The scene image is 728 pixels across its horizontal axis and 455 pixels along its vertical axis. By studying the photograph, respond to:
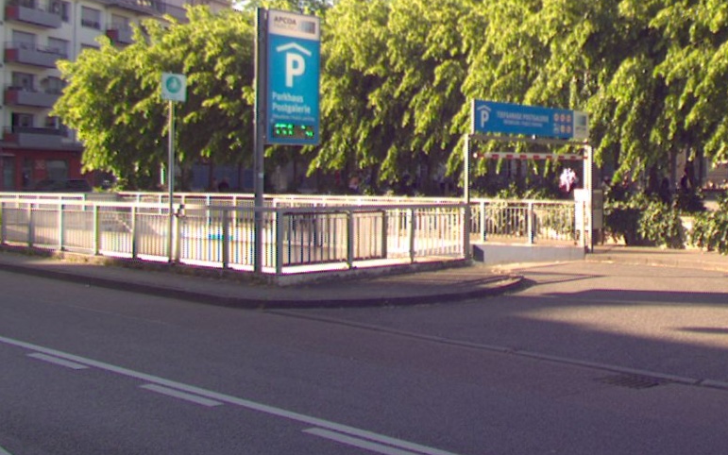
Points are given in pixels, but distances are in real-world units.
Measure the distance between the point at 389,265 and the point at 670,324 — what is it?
7.84 m

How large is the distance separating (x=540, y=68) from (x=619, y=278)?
26.1 ft

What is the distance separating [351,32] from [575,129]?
12.3 m

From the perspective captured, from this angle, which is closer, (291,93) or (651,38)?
(291,93)

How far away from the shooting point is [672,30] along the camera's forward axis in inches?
686

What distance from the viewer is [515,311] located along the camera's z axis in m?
11.7

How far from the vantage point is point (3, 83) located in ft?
223

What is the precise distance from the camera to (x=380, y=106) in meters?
28.1

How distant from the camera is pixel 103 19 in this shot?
76697 mm

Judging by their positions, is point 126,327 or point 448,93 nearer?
point 126,327

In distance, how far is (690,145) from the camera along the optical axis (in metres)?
19.9

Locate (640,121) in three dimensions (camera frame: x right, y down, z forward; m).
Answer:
(5.79, -2.13, 18.97)

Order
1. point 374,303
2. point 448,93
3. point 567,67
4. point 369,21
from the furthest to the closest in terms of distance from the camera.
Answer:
1. point 369,21
2. point 448,93
3. point 567,67
4. point 374,303

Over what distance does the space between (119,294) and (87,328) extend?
4158 mm

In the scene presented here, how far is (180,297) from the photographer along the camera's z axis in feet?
44.8

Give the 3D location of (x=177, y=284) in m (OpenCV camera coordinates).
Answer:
(-2.69, 0.80, 14.57)

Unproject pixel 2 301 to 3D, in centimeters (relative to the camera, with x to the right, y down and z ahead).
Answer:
(-473, 93, 1350)

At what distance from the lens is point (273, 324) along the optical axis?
11.3 meters

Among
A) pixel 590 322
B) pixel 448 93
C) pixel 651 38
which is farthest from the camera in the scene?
pixel 448 93

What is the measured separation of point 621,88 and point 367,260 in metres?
6.88

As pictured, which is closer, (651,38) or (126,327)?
(126,327)

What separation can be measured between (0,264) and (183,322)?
342 inches

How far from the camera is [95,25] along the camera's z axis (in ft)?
251
